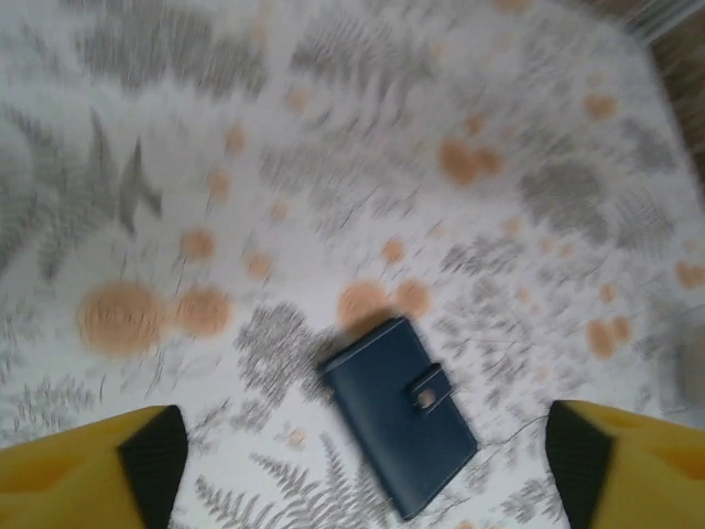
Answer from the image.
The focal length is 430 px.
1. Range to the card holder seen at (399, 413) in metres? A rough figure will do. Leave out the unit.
0.27
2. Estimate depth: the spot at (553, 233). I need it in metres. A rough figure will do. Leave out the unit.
0.42
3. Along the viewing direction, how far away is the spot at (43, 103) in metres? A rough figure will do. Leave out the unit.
0.23
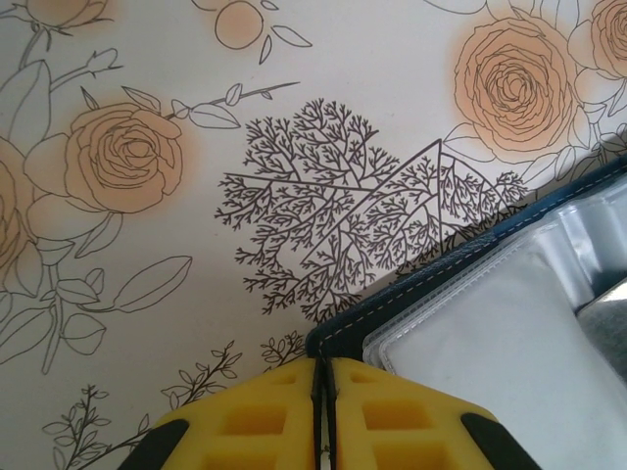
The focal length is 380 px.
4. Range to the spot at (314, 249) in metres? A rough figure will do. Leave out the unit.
0.10
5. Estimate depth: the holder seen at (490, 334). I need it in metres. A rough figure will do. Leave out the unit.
0.10
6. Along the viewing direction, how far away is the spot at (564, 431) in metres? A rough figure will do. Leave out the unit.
0.10
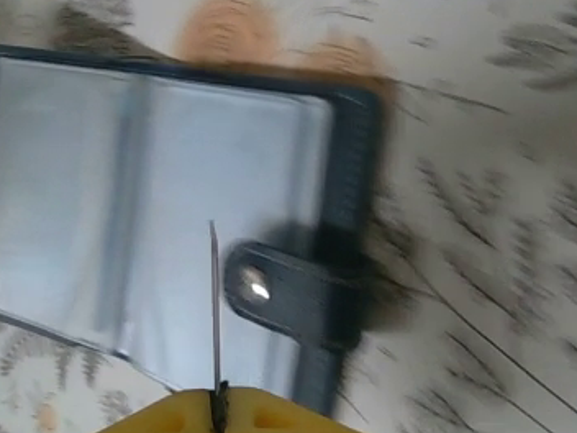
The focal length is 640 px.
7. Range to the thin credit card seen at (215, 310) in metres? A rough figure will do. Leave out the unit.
0.19
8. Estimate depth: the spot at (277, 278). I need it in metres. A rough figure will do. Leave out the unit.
0.16
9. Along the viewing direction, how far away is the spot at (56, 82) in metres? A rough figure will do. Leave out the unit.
0.21
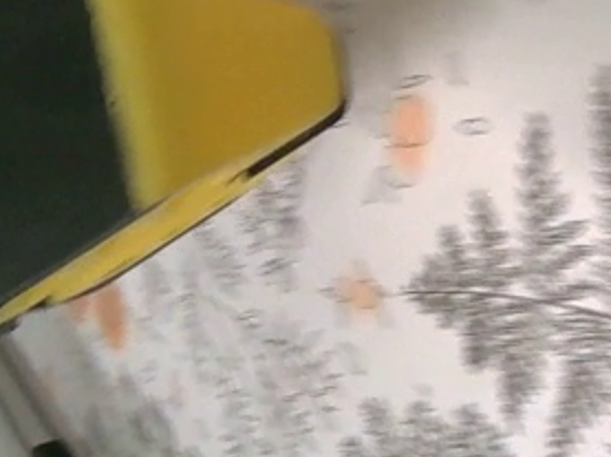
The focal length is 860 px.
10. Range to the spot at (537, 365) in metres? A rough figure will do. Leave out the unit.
0.16
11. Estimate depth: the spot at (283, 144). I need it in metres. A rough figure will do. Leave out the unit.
0.13
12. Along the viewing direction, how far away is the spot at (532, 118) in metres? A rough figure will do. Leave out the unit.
0.15
